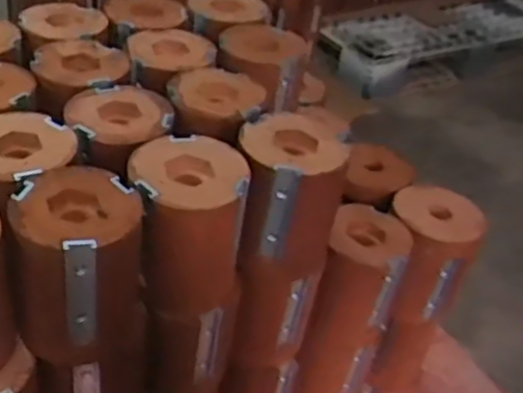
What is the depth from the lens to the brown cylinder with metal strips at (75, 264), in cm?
44.3
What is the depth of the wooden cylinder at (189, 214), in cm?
47.7
